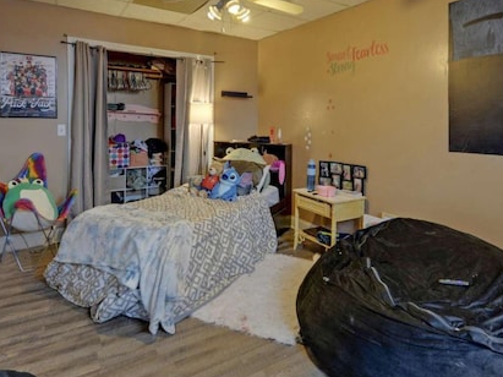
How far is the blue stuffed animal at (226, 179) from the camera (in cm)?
368.6
